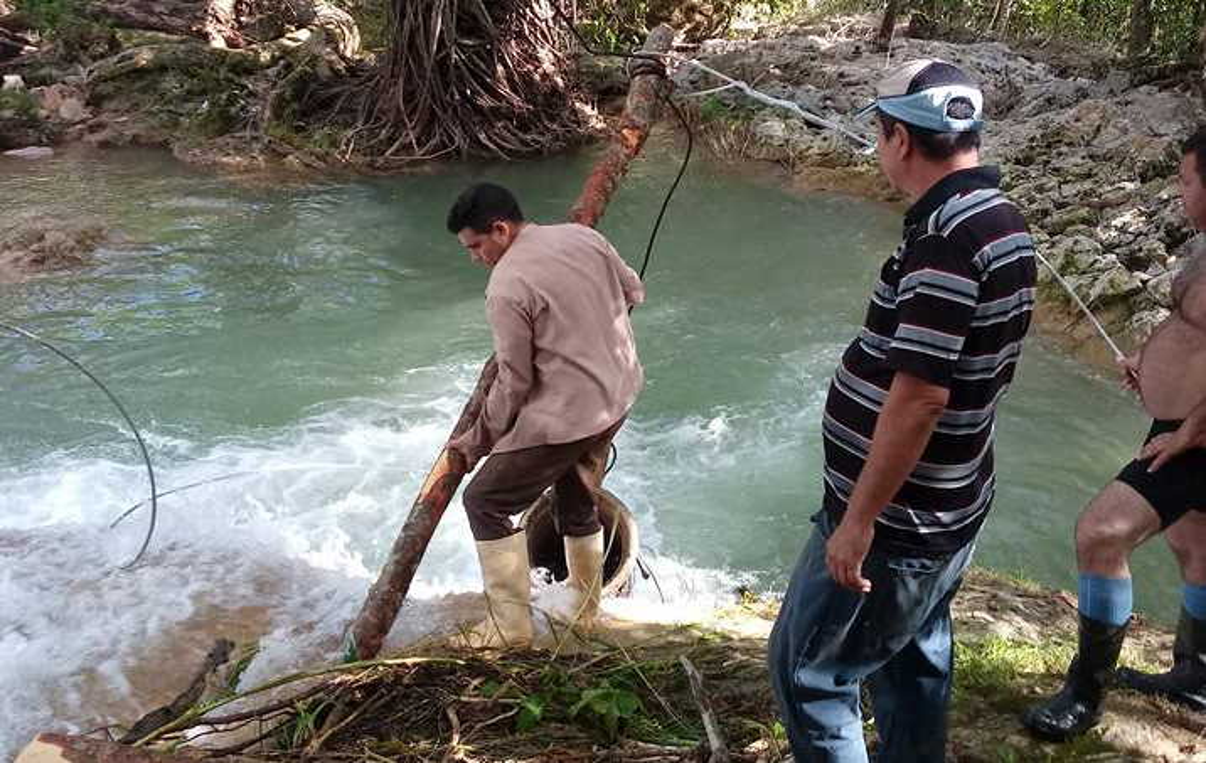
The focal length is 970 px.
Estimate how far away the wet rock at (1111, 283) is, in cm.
652.7
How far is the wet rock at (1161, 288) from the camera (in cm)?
627.7
